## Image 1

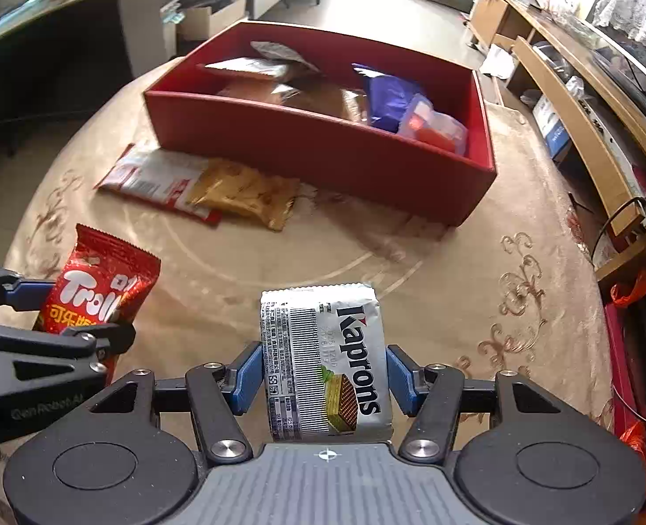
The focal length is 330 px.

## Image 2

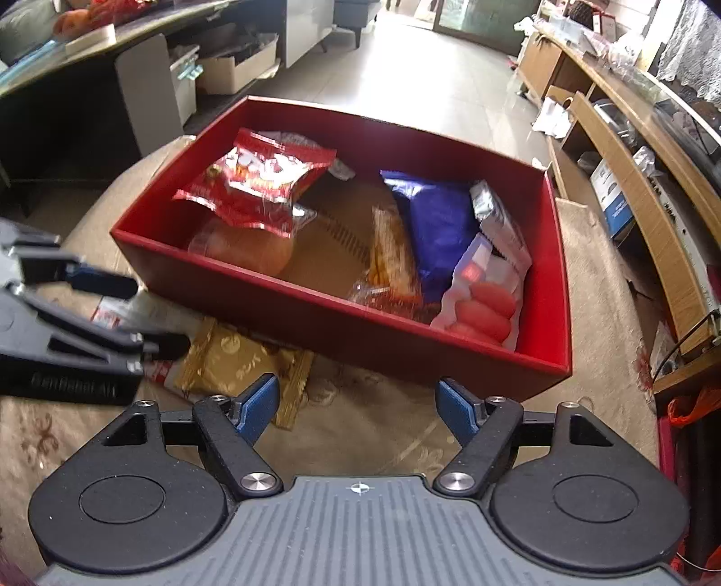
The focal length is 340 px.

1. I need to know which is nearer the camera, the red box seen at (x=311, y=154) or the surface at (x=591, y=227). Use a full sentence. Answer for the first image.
Weighing the red box seen at (x=311, y=154) against the surface at (x=591, y=227) for camera distance, the nearer is the red box seen at (x=311, y=154).
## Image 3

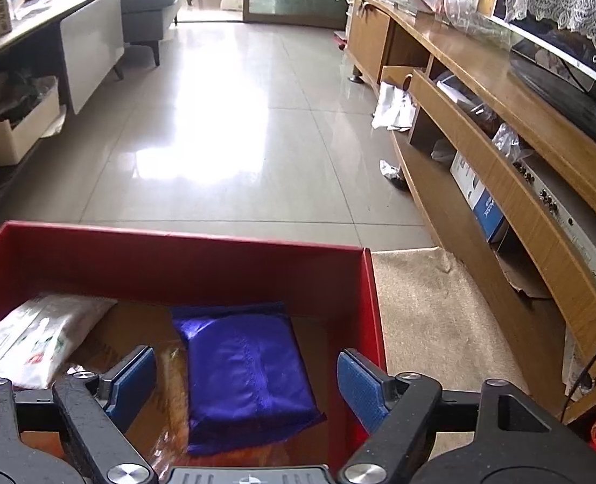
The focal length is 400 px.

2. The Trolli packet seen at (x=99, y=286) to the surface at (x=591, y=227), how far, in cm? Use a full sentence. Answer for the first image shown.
The Trolli packet seen at (x=99, y=286) and the surface at (x=591, y=227) are 78.1 cm apart.
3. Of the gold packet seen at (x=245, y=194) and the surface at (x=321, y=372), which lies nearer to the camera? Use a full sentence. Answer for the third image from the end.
Between the gold packet seen at (x=245, y=194) and the surface at (x=321, y=372), the one closer to the camera is the surface at (x=321, y=372).
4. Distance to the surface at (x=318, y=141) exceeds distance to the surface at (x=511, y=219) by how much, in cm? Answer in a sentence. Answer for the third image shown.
The distance from the camera to the surface at (x=318, y=141) minus the distance to the surface at (x=511, y=219) comes out to 62.1 cm.
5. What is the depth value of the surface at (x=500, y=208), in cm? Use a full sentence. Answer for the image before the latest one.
The camera is separated from the surface at (x=500, y=208) by 22.6 cm.
